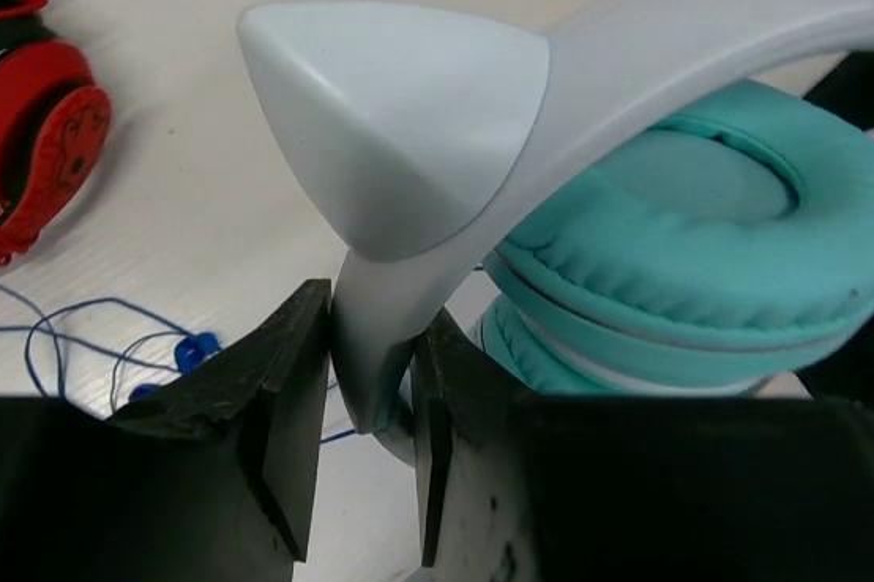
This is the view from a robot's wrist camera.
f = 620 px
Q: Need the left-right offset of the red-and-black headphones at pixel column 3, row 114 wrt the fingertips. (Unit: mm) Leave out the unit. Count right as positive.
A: -159
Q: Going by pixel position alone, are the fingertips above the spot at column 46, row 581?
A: yes
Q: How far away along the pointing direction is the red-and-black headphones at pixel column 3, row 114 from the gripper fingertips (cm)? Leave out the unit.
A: 11.8
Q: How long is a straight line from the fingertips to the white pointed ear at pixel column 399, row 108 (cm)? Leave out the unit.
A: 6.5
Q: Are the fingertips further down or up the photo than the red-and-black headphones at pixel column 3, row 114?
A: down
